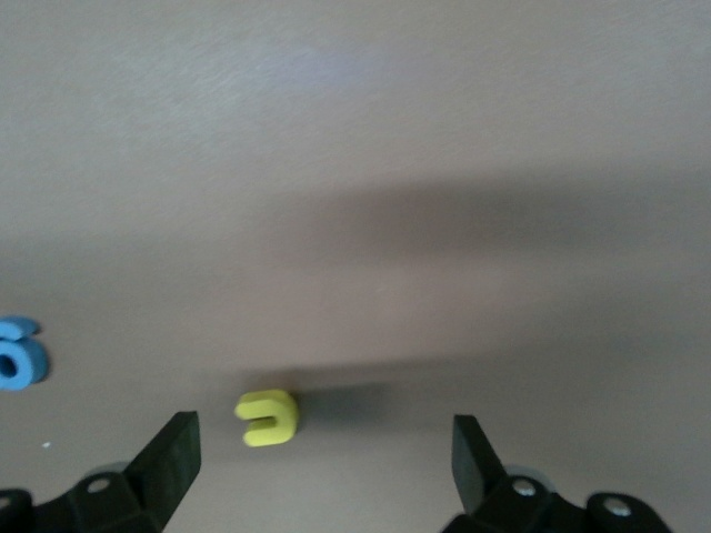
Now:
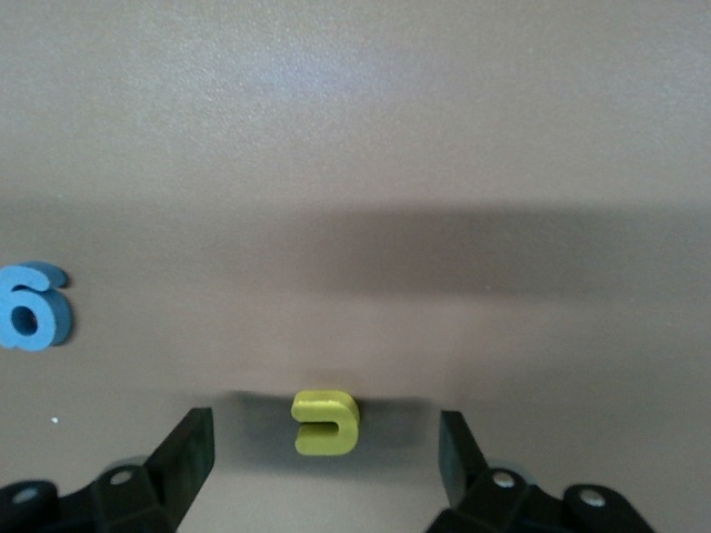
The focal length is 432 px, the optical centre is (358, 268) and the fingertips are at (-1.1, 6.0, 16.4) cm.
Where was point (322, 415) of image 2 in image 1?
[262, 412]
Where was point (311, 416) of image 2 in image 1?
[253, 414]
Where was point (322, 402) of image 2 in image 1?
[261, 401]
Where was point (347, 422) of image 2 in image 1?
[283, 415]
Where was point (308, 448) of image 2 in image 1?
[256, 439]
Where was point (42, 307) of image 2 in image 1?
[19, 352]
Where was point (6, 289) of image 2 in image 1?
out of view
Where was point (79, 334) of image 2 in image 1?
[56, 370]
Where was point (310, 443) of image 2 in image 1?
[257, 435]
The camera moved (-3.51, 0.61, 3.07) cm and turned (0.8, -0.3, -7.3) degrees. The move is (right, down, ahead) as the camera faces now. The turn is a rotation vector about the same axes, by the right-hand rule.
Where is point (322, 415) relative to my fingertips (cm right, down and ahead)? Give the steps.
In image 1: (262, 412)
Lens distortion: small
Without the rotation = (262, 412) rotated by (-0.8, 0.3, 7.3) degrees = (246, 405)
Disparity in x = 246 − 322 = -76 px
Pixels from centre = 246 − 358 = -112 px
Depth = (focal length × move right − pixels from centre × move ahead) / disparity = (432 × (-3.51) − (-112) × 3.07) / (-76) = (-1516.32 − (-343.84)) / (-76) = -1172.48 / (-76) = 15.4 cm
Right of the camera = (x − centre x) × depth / focal length = (322 − 358) × 15.4 / 432 = -1.3 cm
Down from the camera = (y − centre y) × depth / focal length = (415 − 268) × 15.4 / 432 = 5.2 cm
From the fingertips = (right, down, depth) − fingertips = (-1.3, 5.2, 15.4) − (-1.1, 6.0, 16.4) = (-0.2, -0.8, -1.0) cm
Would the fingertips close on that exact spot? yes
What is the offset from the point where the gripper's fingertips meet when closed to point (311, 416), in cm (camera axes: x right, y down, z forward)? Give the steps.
In image 1: (253, 414)
Lens distortion: small
Without the rotation = (253, 414) rotated by (-0.8, 0.3, 7.3) degrees = (237, 406)
Disparity in x = 237 − 311 = -74 px
Pixels from centre = 237 − 358 = -121 px
Depth = (focal length × move right − pixels from centre × move ahead) / disparity = (432 × (-3.51) − (-121) × 3.07) / (-74) = (-1516.32 − (-371.47)) / (-74) = -1144.85 / (-74) = 15.5 cm
Right of the camera = (x − centre x) × depth / focal length = (311 − 358) × 15.5 / 432 = -1.7 cm
Down from the camera = (y − centre y) × depth / focal length = (416 − 268) × 15.5 / 432 = 5.3 cm
From the fingertips = (right, down, depth) − fingertips = (-1.7, 5.3, 15.5) − (-1.1, 6.0, 16.4) = (-0.6, -0.7, -0.9) cm
Would the fingertips close on that exact spot? yes
